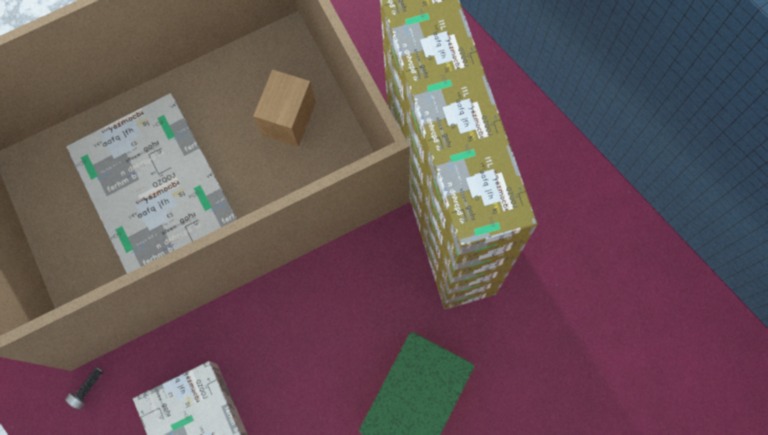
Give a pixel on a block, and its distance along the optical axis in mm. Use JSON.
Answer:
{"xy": [284, 108], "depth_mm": 831}

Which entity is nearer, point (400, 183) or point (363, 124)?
point (400, 183)

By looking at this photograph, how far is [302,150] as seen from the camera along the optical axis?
34.52 inches

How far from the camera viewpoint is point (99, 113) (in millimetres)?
895

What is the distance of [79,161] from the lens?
0.868 m

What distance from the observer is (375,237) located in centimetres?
85.3

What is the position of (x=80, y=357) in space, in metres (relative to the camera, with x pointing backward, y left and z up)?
(-0.800, 0.293, -0.135)

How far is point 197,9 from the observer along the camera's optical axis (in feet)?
2.713

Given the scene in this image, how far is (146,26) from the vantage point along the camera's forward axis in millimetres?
812

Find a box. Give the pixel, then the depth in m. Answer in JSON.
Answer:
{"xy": [454, 149], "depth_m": 0.574}

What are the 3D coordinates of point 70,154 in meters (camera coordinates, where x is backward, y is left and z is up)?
(-0.871, 0.329, 0.066)

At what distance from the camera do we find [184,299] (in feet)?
2.594

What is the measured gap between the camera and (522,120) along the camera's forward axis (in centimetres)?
88.1

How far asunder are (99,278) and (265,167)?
0.204m

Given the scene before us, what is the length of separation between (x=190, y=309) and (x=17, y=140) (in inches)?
10.55

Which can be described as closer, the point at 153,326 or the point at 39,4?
the point at 153,326

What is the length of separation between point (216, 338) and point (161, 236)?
118 mm

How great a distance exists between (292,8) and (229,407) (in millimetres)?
429

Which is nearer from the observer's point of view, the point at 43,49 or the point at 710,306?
the point at 43,49
